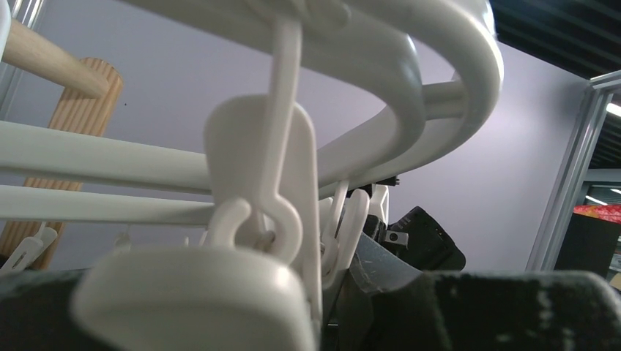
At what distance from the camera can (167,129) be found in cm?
55.7

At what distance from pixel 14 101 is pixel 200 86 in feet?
0.984

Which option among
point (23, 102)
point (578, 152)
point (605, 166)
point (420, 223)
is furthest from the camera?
point (605, 166)

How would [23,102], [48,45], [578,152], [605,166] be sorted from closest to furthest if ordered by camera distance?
1. [48,45]
2. [23,102]
3. [578,152]
4. [605,166]

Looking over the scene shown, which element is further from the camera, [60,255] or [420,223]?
[60,255]

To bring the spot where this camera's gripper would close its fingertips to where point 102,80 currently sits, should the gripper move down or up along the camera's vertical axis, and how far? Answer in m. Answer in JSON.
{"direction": "up", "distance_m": 0.121}

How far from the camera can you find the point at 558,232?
0.626 m

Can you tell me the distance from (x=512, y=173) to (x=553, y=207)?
0.364 ft

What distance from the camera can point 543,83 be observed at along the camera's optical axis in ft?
2.079

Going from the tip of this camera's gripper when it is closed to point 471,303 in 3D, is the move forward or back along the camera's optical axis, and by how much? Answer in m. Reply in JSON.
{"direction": "back", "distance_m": 0.118}

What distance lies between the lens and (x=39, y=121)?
53.1 cm

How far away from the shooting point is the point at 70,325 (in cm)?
3.0

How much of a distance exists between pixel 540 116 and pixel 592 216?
0.876 feet

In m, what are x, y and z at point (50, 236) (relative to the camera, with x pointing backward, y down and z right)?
(-0.332, 0.064, -0.279)

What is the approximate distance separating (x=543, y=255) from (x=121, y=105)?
0.854m

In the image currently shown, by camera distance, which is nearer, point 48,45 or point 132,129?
point 48,45

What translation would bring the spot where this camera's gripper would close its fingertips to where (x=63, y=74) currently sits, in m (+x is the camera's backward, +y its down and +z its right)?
(-0.109, -0.102, -0.205)

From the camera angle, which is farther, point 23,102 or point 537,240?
point 537,240

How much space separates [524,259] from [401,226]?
507mm

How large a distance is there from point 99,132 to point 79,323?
1.291 feet

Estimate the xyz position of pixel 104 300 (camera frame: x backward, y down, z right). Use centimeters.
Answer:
(-3.2, 1.3, -2.1)

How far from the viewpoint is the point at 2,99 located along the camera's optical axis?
507 millimetres

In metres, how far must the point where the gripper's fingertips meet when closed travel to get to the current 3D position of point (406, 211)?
0.496

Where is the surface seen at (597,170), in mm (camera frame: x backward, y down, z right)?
(-3674, -70, 3369)

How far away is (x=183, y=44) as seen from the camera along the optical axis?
1.828ft

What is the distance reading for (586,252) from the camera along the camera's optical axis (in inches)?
27.15

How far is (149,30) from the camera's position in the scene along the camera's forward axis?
0.550 metres
